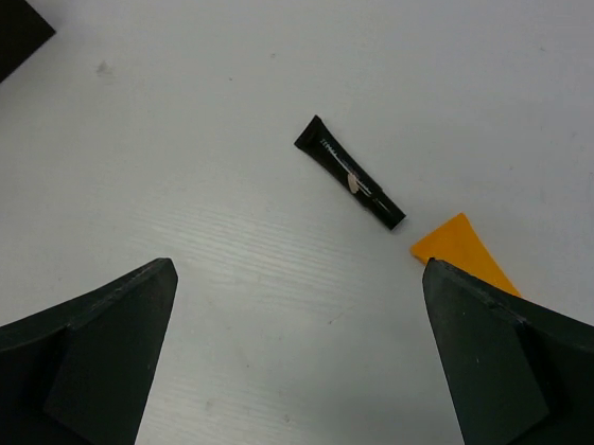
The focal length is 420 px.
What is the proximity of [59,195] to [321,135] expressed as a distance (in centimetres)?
20.6

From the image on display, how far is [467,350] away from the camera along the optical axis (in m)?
0.109

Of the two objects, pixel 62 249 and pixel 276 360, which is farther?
pixel 62 249

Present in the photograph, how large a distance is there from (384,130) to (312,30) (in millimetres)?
105

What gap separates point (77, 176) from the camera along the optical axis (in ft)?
1.055

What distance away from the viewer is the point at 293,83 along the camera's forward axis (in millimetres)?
324

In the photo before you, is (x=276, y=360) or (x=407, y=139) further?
(x=407, y=139)

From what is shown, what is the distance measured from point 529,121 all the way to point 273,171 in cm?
19.3

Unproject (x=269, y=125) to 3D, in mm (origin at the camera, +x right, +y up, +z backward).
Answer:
(-21, 75, -319)

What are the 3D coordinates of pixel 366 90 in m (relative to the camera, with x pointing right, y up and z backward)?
(0.054, 0.102, -0.319)

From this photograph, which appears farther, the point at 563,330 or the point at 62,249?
the point at 62,249

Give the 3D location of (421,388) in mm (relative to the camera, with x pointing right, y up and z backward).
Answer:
(81, -108, -273)

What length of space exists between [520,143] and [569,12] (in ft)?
0.397

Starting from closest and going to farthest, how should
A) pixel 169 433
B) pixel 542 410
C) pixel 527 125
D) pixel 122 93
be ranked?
pixel 542 410
pixel 169 433
pixel 527 125
pixel 122 93

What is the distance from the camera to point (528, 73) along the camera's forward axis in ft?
1.023

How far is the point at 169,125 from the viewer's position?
325 millimetres

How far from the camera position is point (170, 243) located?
1.001 feet

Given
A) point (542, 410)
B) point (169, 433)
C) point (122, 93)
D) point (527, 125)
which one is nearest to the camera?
point (542, 410)

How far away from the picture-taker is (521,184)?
0.295 m

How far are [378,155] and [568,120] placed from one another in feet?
0.466

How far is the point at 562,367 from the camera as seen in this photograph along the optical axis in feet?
0.227

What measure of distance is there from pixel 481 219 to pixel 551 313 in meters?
0.217

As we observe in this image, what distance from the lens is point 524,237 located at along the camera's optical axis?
288mm
